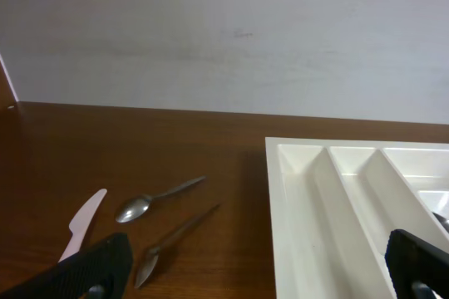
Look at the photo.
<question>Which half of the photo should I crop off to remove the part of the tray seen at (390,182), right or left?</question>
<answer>right</answer>
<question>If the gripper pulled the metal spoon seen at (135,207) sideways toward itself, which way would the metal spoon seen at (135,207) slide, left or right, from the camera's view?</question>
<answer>right</answer>
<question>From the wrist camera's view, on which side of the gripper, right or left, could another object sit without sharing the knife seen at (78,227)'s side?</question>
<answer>right</answer>
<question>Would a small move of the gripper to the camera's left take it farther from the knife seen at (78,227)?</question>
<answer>no</answer>
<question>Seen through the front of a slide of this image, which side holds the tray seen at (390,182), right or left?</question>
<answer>right</answer>
